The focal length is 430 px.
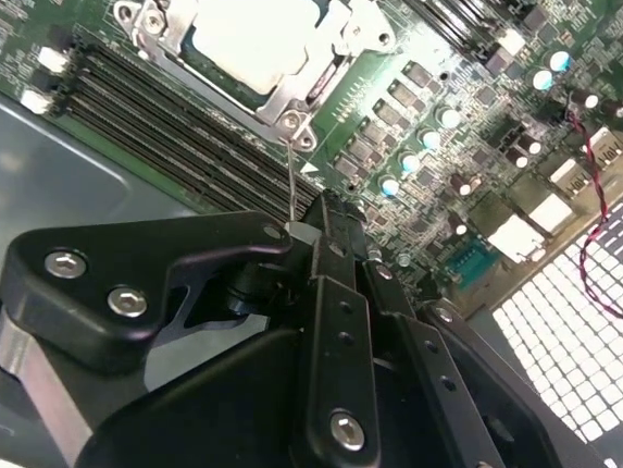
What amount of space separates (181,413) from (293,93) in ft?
0.515

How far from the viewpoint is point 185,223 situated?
96 mm

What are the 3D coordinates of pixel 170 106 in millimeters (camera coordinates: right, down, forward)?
(-64, -58, 196)

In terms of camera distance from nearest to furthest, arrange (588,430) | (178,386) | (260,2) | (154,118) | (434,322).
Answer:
(178,386) < (434,322) < (588,430) < (260,2) < (154,118)

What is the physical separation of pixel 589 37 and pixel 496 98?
4.4 cm

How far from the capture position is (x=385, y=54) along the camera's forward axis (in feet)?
0.621

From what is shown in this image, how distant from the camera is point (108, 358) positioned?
6.5cm

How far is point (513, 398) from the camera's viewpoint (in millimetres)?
94

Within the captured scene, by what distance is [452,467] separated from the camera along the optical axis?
6.4 cm

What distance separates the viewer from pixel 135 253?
8.0 centimetres

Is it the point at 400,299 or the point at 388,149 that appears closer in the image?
the point at 400,299

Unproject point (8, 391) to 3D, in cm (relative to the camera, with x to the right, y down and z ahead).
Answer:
(-5.4, 2.8, 7.4)

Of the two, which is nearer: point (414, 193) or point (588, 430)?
point (588, 430)

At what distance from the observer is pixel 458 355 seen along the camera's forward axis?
105mm

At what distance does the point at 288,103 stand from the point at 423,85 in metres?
0.059

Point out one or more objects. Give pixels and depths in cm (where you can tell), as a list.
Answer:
- thin wire locking lever [291, 185]
- cpu [251, 27]: 17.6 cm

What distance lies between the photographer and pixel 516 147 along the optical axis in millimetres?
206

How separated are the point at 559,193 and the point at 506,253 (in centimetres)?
3.6
